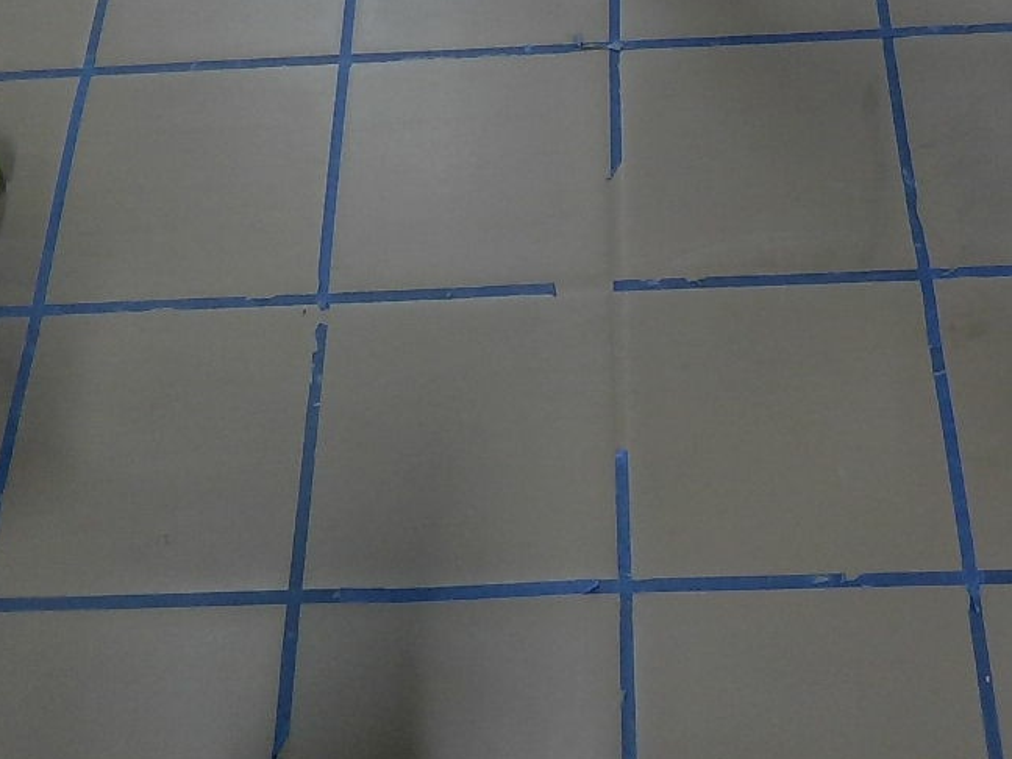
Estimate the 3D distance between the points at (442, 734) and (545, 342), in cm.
29.7
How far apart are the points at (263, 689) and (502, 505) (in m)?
0.210
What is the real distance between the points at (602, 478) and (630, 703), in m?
0.161
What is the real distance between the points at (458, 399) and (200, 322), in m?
0.229
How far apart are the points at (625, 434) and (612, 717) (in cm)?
20.2
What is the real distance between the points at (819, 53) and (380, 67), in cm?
39.4
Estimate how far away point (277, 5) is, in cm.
102.9
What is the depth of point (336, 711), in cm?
76.4
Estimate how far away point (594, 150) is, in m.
0.939
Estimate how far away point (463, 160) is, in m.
0.943
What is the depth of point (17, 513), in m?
0.833
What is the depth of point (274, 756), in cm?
74.9
